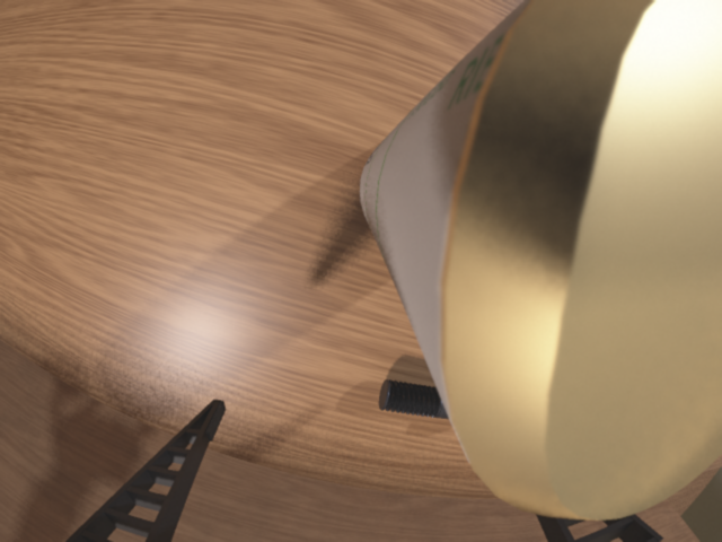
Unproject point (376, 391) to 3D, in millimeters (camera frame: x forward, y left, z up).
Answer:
(168, -8, -62)

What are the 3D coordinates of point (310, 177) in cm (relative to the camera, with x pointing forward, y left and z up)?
(13.9, 2.1, 3.9)

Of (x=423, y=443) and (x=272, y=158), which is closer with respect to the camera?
(x=272, y=158)

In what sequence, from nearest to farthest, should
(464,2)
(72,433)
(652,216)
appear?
1. (652,216)
2. (464,2)
3. (72,433)

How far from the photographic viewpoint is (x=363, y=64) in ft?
0.42

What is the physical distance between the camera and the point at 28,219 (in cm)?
13.5

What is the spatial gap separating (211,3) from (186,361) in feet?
0.59

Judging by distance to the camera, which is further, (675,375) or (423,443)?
(423,443)

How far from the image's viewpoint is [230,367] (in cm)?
16.2

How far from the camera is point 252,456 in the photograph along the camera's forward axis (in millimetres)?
179

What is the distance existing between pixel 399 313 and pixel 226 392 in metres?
0.10

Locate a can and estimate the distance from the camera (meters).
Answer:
(569, 250), 0.012 meters

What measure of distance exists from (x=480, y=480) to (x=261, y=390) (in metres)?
0.16

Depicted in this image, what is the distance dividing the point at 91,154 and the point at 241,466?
40.5 cm

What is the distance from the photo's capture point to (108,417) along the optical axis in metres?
0.35

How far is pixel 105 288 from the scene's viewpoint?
0.15 metres

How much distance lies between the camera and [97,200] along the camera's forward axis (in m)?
0.14

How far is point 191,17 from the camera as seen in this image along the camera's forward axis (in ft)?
0.38
